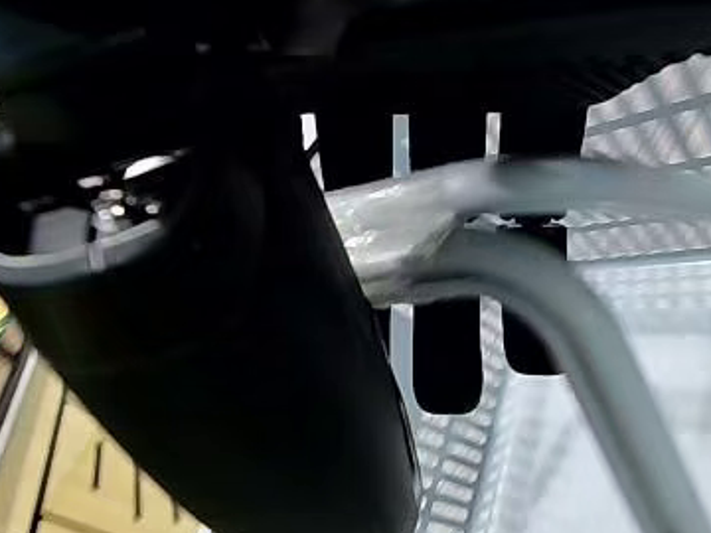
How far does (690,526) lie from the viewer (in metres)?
0.135

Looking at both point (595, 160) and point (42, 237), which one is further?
point (595, 160)

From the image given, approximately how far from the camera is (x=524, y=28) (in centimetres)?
6.0

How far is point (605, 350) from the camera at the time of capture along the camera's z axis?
11.2 cm

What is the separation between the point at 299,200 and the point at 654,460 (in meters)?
0.111

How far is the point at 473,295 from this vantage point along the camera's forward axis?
0.106 meters

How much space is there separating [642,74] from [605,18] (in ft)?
0.048

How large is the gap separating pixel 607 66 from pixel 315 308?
0.043 metres

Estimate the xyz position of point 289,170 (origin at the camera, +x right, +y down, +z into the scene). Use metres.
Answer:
(-0.007, -0.010, 0.064)

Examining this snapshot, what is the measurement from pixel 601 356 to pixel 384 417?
0.179ft

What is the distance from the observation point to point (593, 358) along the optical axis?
0.363 ft

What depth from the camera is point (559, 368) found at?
11.5cm

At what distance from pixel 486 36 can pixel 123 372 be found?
50 millimetres

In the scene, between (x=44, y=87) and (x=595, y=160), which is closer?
(x=44, y=87)

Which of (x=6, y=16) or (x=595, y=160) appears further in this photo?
(x=595, y=160)

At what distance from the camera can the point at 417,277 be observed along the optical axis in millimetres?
98

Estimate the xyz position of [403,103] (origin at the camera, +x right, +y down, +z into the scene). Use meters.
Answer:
(0.006, -0.021, 0.077)

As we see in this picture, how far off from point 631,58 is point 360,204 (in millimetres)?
47

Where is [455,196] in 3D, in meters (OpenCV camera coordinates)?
(0.016, -0.011, 0.096)

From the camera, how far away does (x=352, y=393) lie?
72 mm

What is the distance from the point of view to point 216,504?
3.07 inches
